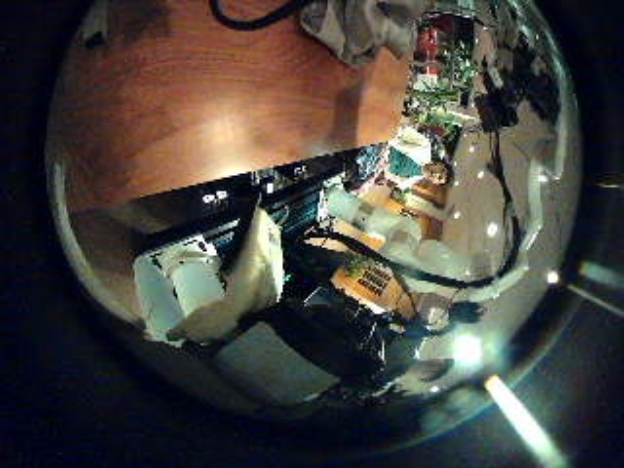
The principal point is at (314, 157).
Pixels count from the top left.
Operator: How far does the camera sit from the spot at <312, 162> (meters)?
Robot: Maybe 1.008 meters.
Operator: Where along the depth axis is the spot at <221, 65>, counting from the camera (meters)?
Robot: It's roughly 0.127 meters from the lens.
Operator: Which of the spot at <429, 213> or the spot at <311, 24> is the shorter distance from the camera?
Robot: Pretty sure it's the spot at <311, 24>.
Operator: Distance of the spot at <260, 119> from the lens (meters)?
Robot: 0.188 meters, roughly.
Operator: please estimate depth for the spot at <429, 215>
Use meters.
Robot: I'd estimate 4.772 meters.
Operator: From the spot at <429, 215>, how far is the spot at <260, 119> (meters)?
Robot: Somewhere around 7.057 meters.
Operator: From the camera, how far is the spot at <283, 30> (meters)?
Robot: It's roughly 0.160 meters from the lens.
